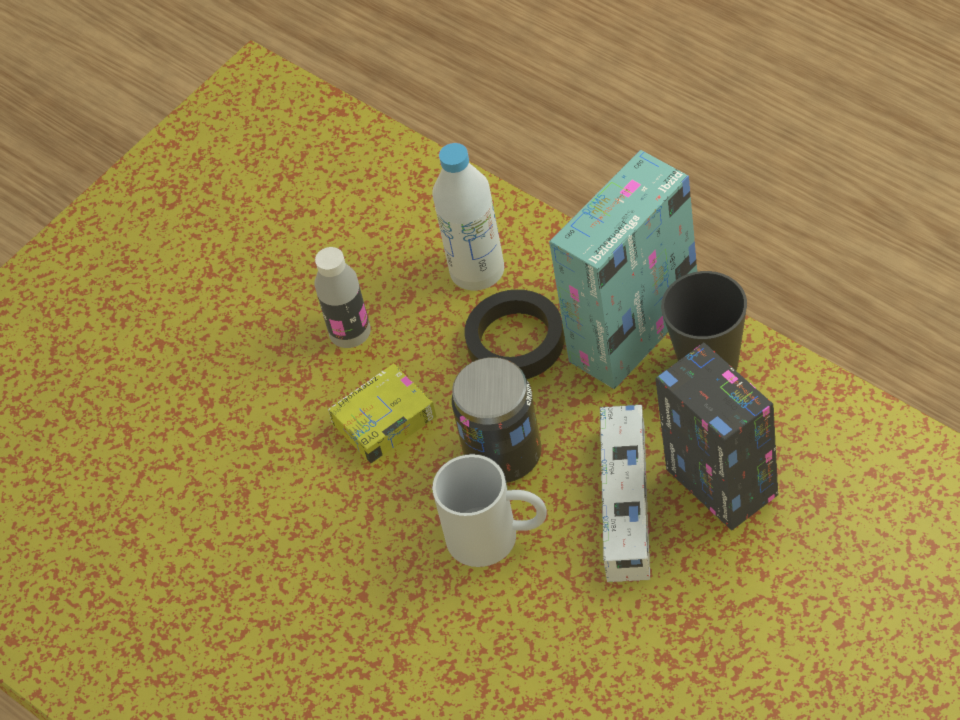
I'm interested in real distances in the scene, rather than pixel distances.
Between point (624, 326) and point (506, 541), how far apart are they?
0.259 m

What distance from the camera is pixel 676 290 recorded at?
2.537 meters

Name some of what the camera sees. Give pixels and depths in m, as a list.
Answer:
- box (718, 435): 2.339 m
- mug (479, 510): 2.512 m

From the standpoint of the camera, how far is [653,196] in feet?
8.095

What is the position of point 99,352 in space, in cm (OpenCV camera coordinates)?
(-42.1, -0.8, 270.4)

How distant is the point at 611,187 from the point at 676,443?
26.9 cm

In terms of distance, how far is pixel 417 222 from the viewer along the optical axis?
108.56 inches

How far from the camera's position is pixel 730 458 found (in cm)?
236.5

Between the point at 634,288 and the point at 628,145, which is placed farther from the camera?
the point at 628,145

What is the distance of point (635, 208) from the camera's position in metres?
2.461

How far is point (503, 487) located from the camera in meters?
2.414

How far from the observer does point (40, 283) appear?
9.104 feet

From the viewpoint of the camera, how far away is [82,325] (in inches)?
107.49

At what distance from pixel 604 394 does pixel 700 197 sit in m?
1.110

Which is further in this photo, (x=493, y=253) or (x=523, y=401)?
(x=493, y=253)

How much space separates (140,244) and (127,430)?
10.22 inches

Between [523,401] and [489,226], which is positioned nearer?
[523,401]

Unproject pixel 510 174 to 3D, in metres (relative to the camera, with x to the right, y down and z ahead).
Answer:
(0.046, -0.282, 3.714)
